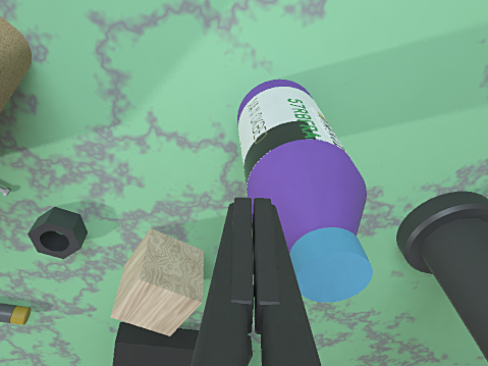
Looking down the gripper's axis, how far ahead of the tips is the nut? (in cm) -> Close to 12.9cm.
Side offset from my fingertips to the bottle? (in cm) -> Close to 2.4cm right.
Which is closer to the gripper's jaws: the cube seen at [160, 283], or the box seen at [153, 361]? -> The cube is nearest.
